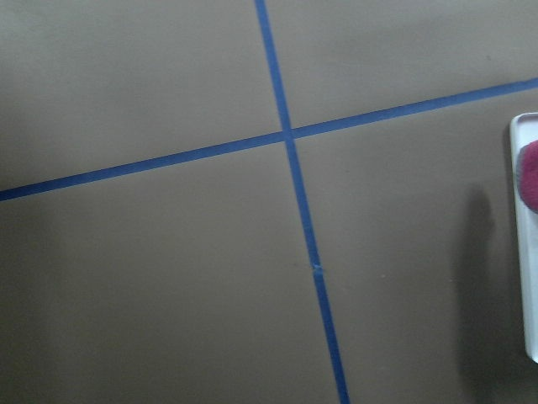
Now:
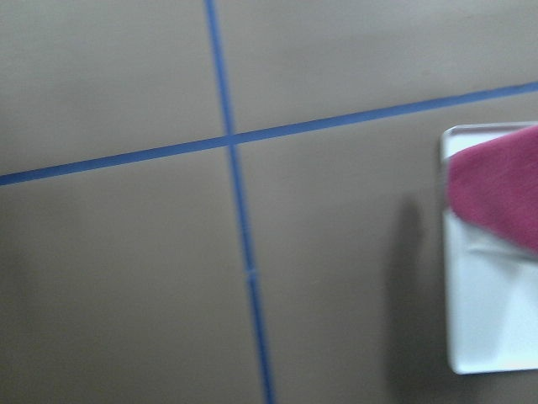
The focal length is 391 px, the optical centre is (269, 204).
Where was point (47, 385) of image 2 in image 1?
[183, 368]
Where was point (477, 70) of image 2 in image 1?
out of view
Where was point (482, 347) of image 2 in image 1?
out of view
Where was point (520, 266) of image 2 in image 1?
out of view
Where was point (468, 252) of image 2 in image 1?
out of view
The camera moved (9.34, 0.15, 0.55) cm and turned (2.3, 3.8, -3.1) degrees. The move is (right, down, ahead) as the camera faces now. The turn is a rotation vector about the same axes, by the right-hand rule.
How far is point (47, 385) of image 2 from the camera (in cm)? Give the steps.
In image 1: (183, 368)
Lens distortion: small
With the camera's turn undone = (183, 368) rotated by (-2.3, -3.8, 3.1) degrees = (144, 384)
Shift in x = 144 − 47 = 97 px
Pixels from centre = 144 − 269 = -125 px
Depth = (focal length × move right − pixels from centre × move ahead) ÷ shift = (391 × 9.34 − (-125) × 0.55) ÷ 97 = (3651.94 − (-68.75)) ÷ 97 = 3720.69 ÷ 97 = 38.4 cm
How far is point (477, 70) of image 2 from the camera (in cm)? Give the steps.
In image 1: out of view, so can't triangulate
Estimated depth ≈ 39.4 cm
